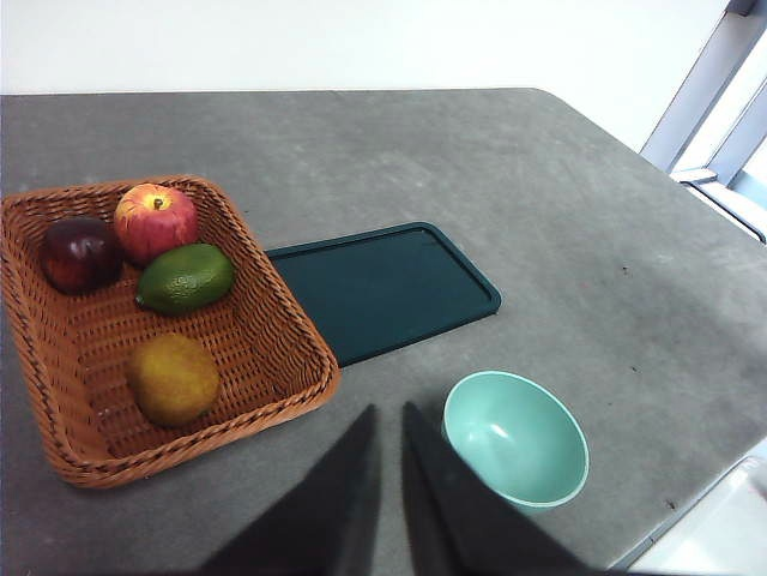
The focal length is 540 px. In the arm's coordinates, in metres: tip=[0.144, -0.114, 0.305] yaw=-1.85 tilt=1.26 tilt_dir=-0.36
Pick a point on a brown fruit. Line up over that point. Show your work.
Brown fruit: at (173, 378)
Going straight down, the gripper lands: below the picture
Offset right in the picture ≈ -0.110 m
Offset up in the picture ≈ 0.183 m
Picture right, in the arm's axes = (cos(yaw), sin(yaw)) = (cos(-1.85), sin(-1.85)) = (-0.276, -0.961)
Picture up, in the arm's axes = (-sin(yaw), cos(yaw)) = (0.961, -0.276)
Move = offset right · picture right + offset up · picture up = -0.110 · (-0.276, -0.961) + 0.183 · (0.961, -0.276) = (0.206, 0.055) m
Goal = tip + move = (0.144, -0.114) + (0.206, 0.055) = (0.350, -0.059) m
Distance to move = √(0.206² + 0.055²) = 0.213 m
Lined up before moving (within 0.02 m)? 0.213 ≥ 0.02, so no
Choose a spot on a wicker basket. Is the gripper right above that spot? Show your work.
Wicker basket: at (283, 361)
Going straight down, the gripper lands: below the picture
Offset right in the picture ≈ -0.038 m
Offset up in the picture ≈ 0.236 m
Picture right, in the arm's axes = (cos(yaw), sin(yaw)) = (cos(-1.85), sin(-1.85)) = (-0.276, -0.961)
Picture up, in the arm's axes = (-sin(yaw), cos(yaw)) = (0.961, -0.276)
Move = offset right · picture right + offset up · picture up = -0.038 · (-0.276, -0.961) + 0.236 · (0.961, -0.276) = (0.237, -0.029) m
Goal = tip + move = (0.144, -0.114) + (0.237, -0.029) = (0.381, -0.143) m
Distance to move = √(0.237² + (-0.029)²) = 0.239 m
Lined up (within 0.02 m)? 0.239 ≥ 0.02, so no
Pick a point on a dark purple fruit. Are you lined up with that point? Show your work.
Dark purple fruit: at (79, 253)
Going straight down, the gripper lands: below the picture
Offset right in the picture ≈ -0.211 m
Offset up in the picture ≈ 0.283 m
Picture right, in the arm's axes = (cos(yaw), sin(yaw)) = (cos(-1.85), sin(-1.85)) = (-0.276, -0.961)
Picture up, in the arm's axes = (-sin(yaw), cos(yaw)) = (0.961, -0.276)
Move = offset right · picture right + offset up · picture up = -0.211 · (-0.276, -0.961) + 0.283 · (0.961, -0.276) = (0.330, 0.125) m
Goal = tip + move = (0.144, -0.114) + (0.330, 0.125) = (0.474, 0.011) m
Distance to move = √(0.330² + 0.125²) = 0.353 m
Lined up (within 0.02 m)? 0.353 ≥ 0.02, so no
